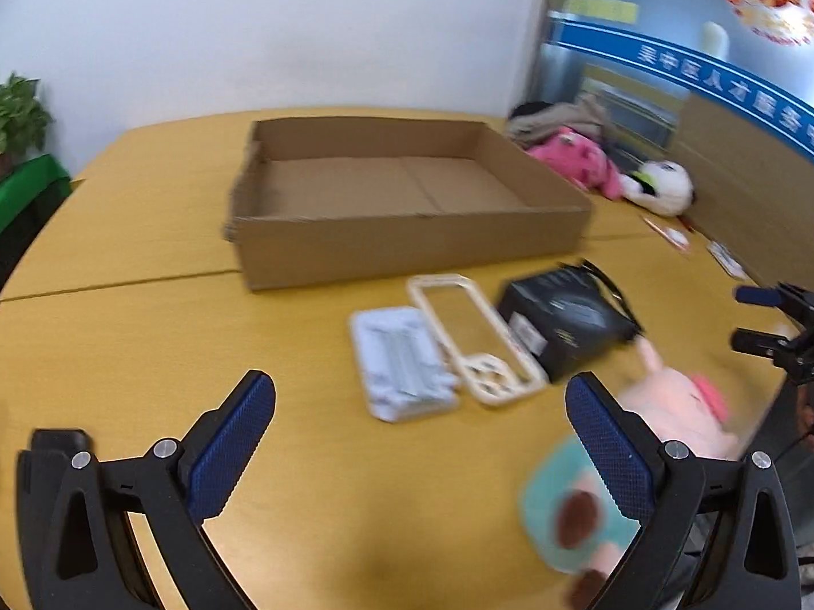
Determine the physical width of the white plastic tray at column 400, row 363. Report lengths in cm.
6.8 cm wide.
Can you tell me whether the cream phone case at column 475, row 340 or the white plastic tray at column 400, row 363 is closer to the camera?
Going with the white plastic tray.
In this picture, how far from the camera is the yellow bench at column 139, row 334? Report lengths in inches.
9.9 in.
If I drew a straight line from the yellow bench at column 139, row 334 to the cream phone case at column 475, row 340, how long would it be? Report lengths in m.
Close to 0.326 m.
